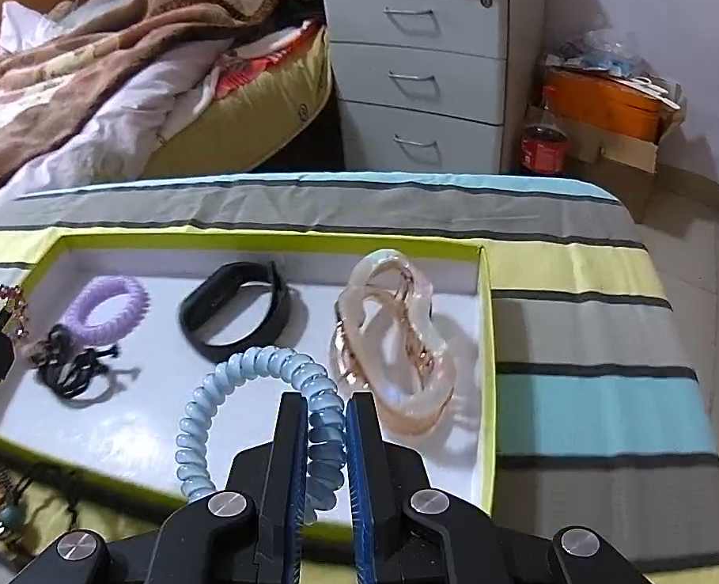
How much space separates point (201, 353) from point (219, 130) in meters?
0.70

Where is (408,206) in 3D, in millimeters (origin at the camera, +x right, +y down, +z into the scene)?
(34, -59, 334)

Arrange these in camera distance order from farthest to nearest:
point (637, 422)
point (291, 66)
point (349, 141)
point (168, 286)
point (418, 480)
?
1. point (349, 141)
2. point (291, 66)
3. point (168, 286)
4. point (637, 422)
5. point (418, 480)

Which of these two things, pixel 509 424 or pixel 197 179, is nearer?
pixel 509 424

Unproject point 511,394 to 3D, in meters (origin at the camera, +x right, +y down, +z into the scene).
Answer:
(0.073, 0.049, 0.223)

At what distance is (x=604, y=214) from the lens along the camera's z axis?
0.32 meters

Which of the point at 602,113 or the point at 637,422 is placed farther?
the point at 602,113

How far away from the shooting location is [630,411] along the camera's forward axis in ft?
0.68

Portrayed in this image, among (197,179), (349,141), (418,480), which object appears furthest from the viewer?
(349,141)

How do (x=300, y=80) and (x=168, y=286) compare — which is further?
(x=300, y=80)

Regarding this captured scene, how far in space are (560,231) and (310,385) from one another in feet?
0.80

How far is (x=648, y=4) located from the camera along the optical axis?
902 millimetres

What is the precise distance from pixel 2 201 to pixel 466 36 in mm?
818

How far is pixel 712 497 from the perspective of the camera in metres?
0.17

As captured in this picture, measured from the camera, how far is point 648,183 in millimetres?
985

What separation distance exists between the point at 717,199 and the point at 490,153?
30.19 inches

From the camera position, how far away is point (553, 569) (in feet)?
0.21

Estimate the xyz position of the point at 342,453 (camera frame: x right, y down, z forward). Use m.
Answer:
(-0.004, 0.040, 0.115)

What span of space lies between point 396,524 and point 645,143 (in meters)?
1.14

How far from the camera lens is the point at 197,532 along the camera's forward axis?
6.9 centimetres

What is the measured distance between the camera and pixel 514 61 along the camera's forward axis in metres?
0.85

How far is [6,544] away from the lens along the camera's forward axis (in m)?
0.16

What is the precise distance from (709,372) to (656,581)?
0.84m
